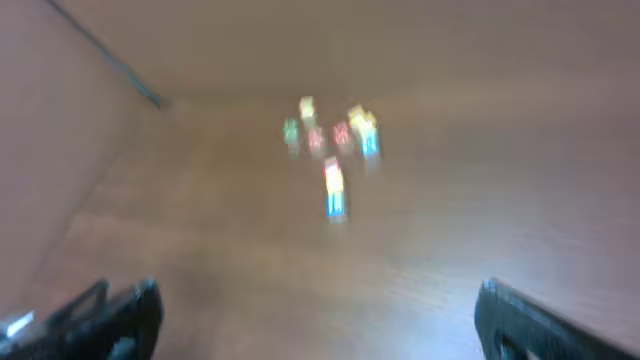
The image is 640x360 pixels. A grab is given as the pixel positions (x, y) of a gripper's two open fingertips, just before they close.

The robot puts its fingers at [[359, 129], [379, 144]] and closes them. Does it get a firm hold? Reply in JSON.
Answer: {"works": false, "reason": "finger_hits_object"}

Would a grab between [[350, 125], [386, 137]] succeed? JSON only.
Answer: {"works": true}

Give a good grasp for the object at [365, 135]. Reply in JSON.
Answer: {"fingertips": [[355, 143], [381, 128]]}

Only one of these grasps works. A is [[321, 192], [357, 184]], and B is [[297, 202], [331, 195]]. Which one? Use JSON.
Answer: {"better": "A", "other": "finger_hits_object"}

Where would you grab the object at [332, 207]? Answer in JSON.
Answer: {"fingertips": [[323, 195], [355, 183]]}

